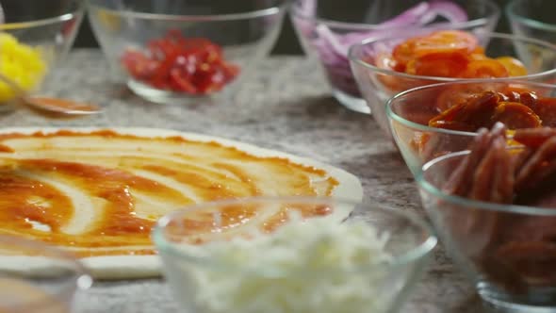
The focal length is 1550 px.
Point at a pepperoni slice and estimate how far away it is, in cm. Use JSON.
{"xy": [515, 116], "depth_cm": 77.0}
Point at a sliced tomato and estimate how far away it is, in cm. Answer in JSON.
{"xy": [446, 42], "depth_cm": 89.1}
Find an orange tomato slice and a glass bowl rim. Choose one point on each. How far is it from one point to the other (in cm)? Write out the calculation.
Orange tomato slice: pixel (438, 64), depth: about 86.3 cm
Glass bowl rim: pixel (386, 267), depth: about 62.8 cm
Offset in the image plane: about 10.6 cm
Depth offset = 86.3 - 62.8 = 23.5 cm
Total distance = sqrt(offset in the image plane^2 + depth offset^2) = sqrt(10.6^2 + 23.5^2) = 25.8 cm
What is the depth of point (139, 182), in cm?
83.9
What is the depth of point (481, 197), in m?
0.676
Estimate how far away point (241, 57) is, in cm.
102.3
